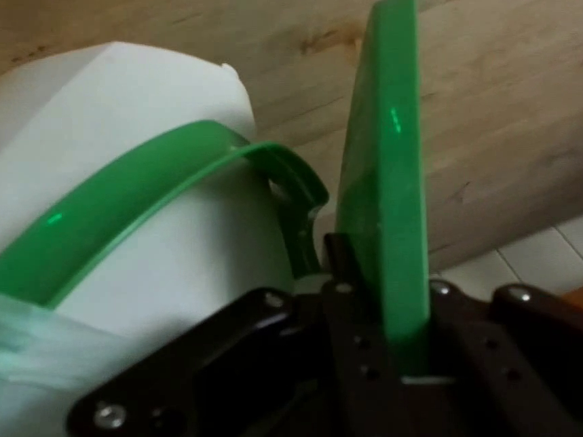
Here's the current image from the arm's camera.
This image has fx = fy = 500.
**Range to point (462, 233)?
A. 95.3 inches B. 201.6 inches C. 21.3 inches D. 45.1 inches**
C

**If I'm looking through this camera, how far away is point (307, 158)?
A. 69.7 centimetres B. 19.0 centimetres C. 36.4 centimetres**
C

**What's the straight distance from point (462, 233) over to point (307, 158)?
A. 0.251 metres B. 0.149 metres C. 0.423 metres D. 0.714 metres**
A

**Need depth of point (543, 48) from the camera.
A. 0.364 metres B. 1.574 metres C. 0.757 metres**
A

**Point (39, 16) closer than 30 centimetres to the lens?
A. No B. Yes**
B

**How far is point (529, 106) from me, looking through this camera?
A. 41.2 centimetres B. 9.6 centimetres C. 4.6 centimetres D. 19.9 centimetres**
A

